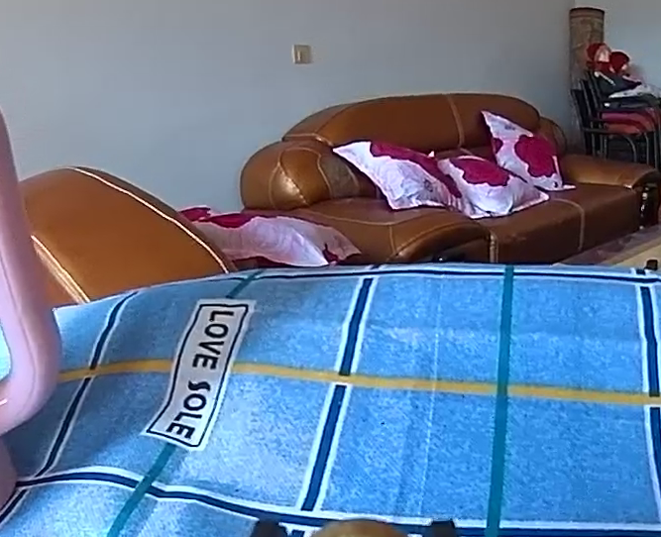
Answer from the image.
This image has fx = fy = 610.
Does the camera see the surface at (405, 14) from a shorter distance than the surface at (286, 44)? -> No
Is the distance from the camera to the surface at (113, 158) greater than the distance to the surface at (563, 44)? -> No
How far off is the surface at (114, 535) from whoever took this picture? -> Its depth is about 23 cm.
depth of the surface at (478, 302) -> 32 cm.
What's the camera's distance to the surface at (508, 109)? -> 318 cm from the camera.
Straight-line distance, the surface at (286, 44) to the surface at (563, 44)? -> Roughly 233 cm.
